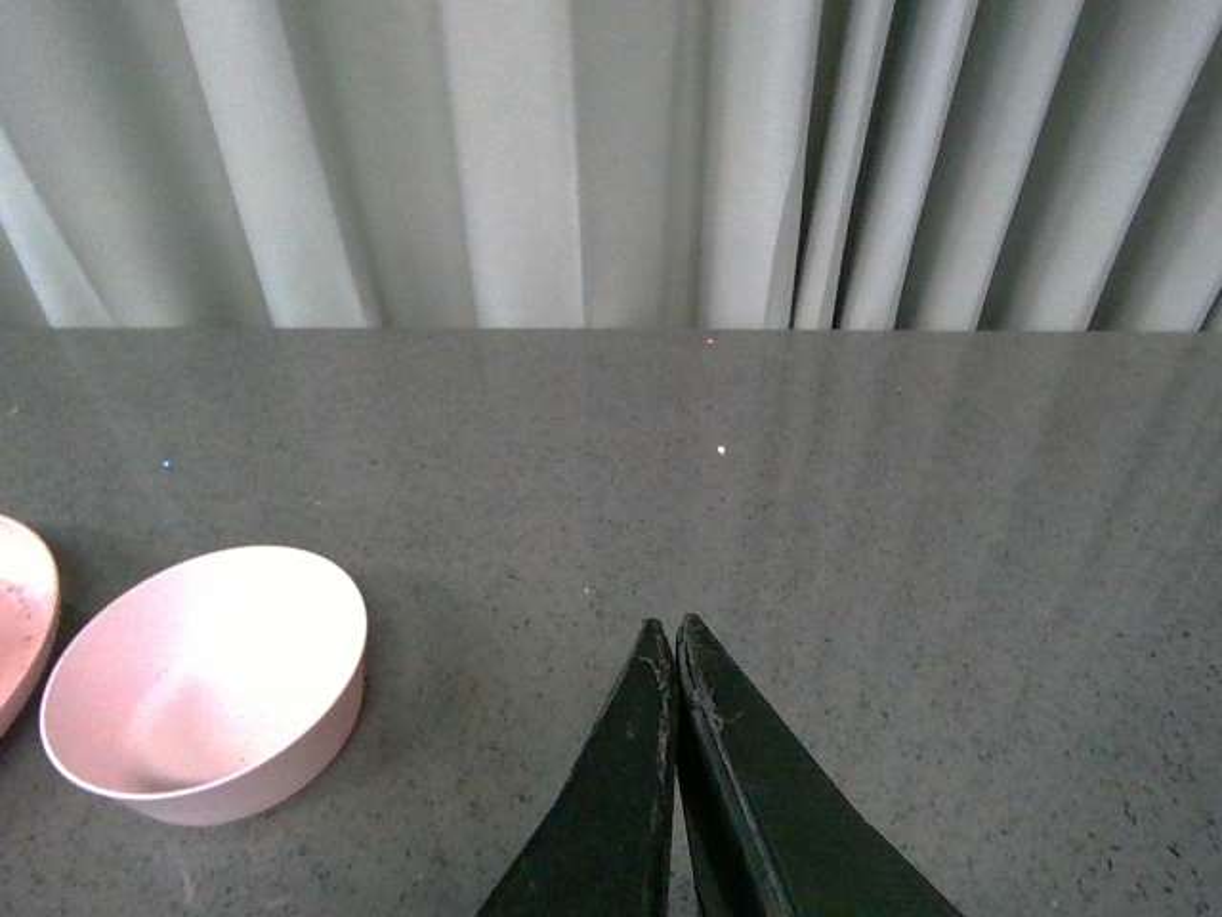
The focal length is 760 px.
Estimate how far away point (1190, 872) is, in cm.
27.5
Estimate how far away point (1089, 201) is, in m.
0.548
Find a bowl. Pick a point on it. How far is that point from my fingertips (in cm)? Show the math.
Where the fingertips would meet: pixel (671, 638), depth ≈ 10.0 cm
Bowl: pixel (210, 688), depth ≈ 33.5 cm
Ahead = object depth - fingertip depth = 33.5 - 10.0 = 23.5 cm
Right of the fingertips ≈ -18.6 cm
Down from the fingertips ≈ 7.6 cm
Straight-line distance = √(ahead² + right² + down²) = √(23.5² + (-18.6)² + 7.6²) = 30.9 cm
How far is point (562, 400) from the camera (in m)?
0.546
